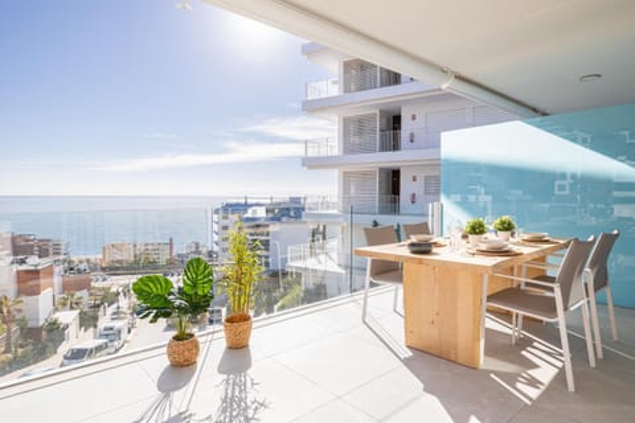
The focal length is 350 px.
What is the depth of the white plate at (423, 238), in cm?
278.2
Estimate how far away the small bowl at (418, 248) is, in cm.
257.6
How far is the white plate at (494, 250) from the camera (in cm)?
254.0
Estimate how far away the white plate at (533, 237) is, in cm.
315.2
